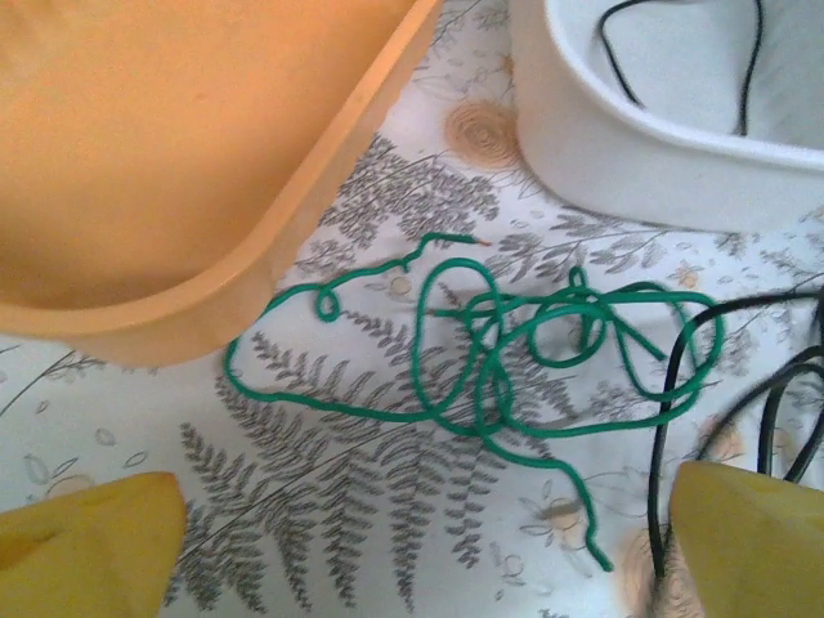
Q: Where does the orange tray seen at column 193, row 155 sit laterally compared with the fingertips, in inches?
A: 3.6 inches left
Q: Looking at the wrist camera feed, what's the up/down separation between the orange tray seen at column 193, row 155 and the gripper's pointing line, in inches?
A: 1.6 inches up
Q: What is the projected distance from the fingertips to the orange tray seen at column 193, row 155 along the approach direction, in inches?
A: 5.3 inches
